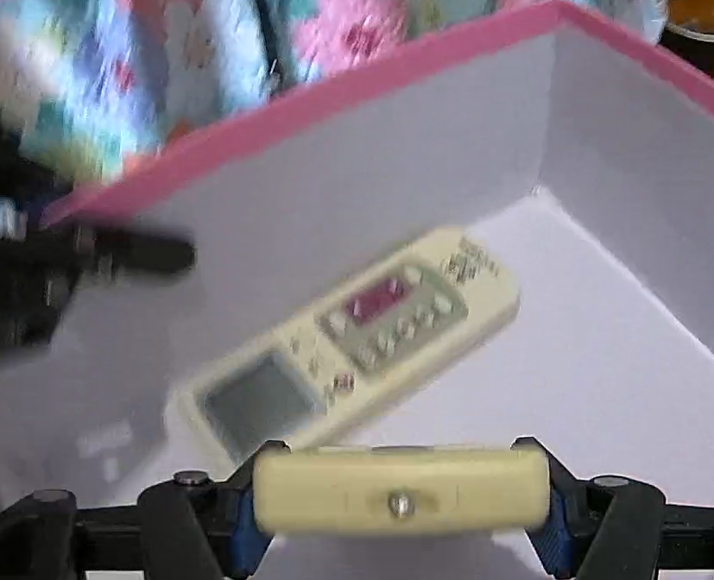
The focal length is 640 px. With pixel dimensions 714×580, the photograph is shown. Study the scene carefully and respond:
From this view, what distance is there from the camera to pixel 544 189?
302 millimetres

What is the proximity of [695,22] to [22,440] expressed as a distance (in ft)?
5.060

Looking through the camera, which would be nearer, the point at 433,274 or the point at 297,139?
the point at 297,139

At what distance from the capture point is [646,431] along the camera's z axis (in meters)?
0.231

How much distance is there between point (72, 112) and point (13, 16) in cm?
15.8

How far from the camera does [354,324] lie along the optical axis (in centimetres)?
25.7

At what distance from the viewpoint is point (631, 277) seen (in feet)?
0.897

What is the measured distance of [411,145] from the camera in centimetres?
23.2

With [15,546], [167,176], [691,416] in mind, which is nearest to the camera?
[15,546]

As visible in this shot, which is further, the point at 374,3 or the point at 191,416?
the point at 374,3

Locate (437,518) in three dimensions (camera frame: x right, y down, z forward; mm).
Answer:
(12, 36, 97)

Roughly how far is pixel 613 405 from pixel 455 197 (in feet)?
0.358

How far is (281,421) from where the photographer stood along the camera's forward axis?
0.236m

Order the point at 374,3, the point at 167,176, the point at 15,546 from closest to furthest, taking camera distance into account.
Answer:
1. the point at 15,546
2. the point at 167,176
3. the point at 374,3

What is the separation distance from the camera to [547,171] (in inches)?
11.48

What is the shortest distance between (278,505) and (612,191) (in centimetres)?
21.7

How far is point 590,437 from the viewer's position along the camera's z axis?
9.20 inches

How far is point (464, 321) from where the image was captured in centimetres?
25.1

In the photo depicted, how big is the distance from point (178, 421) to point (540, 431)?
0.144 m

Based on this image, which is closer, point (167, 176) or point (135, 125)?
point (167, 176)

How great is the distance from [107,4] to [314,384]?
619 millimetres

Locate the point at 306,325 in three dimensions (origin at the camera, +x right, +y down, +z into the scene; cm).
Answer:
(-2.0, 1.4, 25.9)

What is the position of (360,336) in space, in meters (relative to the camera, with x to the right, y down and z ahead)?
(0.001, 0.018, 0.254)
